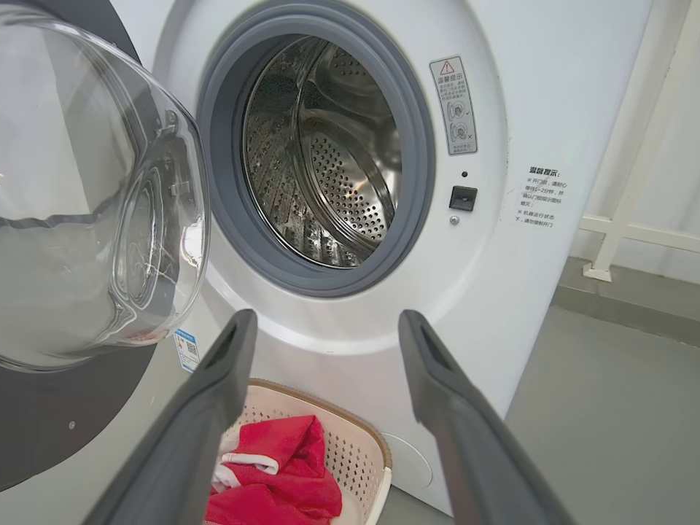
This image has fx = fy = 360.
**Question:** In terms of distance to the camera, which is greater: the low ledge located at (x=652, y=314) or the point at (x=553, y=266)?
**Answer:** low ledge located at (x=652, y=314)

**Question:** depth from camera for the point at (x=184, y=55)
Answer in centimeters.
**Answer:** 45.6

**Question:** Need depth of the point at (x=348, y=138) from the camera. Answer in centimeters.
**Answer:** 79.3

